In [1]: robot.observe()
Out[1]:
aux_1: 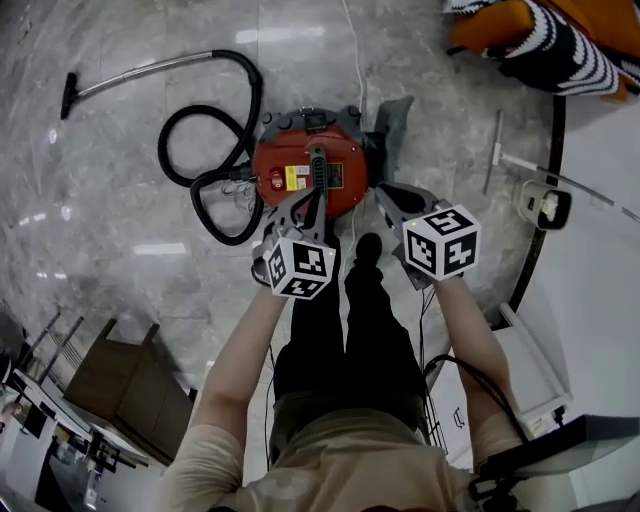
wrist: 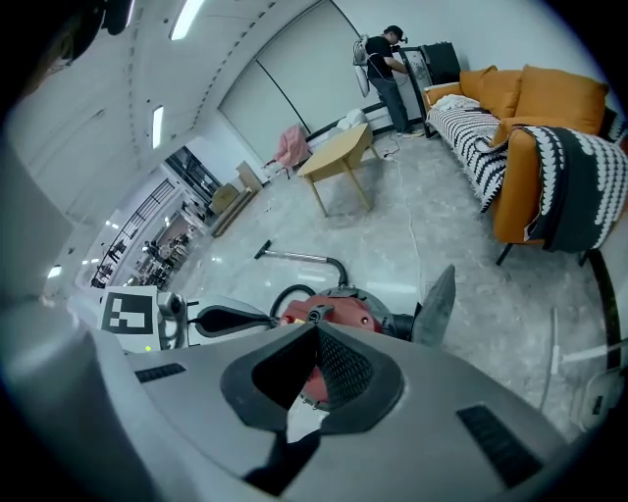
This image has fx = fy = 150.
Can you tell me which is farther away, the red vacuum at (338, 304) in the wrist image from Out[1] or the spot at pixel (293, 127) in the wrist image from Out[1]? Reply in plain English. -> My answer is the spot at pixel (293, 127) in the wrist image from Out[1].
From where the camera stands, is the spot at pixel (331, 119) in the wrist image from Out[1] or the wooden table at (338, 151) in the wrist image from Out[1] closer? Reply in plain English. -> Should be the wooden table at (338, 151) in the wrist image from Out[1].
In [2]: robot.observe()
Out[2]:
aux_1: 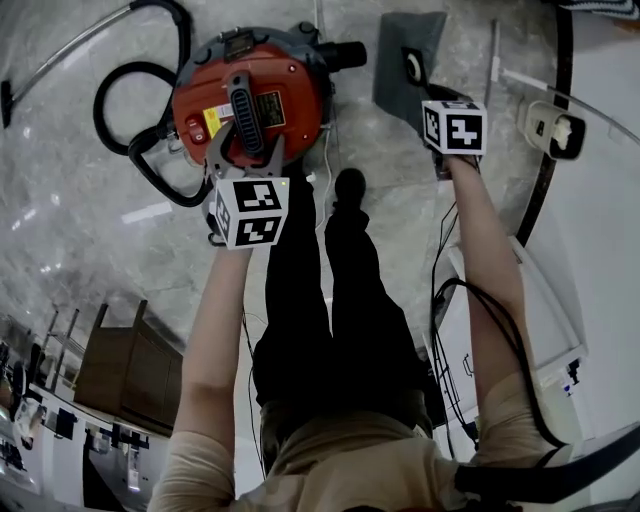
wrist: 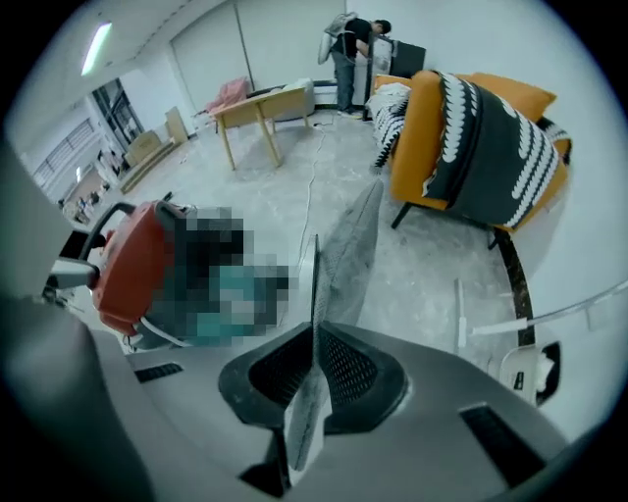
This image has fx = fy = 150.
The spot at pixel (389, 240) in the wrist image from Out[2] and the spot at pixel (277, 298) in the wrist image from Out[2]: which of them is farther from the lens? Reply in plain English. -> The farther one is the spot at pixel (389, 240) in the wrist image from Out[2].
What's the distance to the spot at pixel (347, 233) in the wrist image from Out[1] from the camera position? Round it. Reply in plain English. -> 3 ft, roughly.
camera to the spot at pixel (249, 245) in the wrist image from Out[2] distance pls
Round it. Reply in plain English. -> Its depth is about 2 ft.
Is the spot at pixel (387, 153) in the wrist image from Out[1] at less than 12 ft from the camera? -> yes
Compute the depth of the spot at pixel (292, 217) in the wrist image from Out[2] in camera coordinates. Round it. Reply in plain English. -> Depth: 2 ft.
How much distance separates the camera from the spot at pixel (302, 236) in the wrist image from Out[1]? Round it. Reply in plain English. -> The spot at pixel (302, 236) in the wrist image from Out[1] sits about 4 ft away.
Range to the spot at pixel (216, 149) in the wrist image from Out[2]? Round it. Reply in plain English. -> Around 5 ft.
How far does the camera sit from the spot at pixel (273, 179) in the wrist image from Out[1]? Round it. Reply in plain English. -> Depth: 12 ft.
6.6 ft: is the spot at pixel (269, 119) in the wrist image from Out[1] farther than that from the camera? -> yes
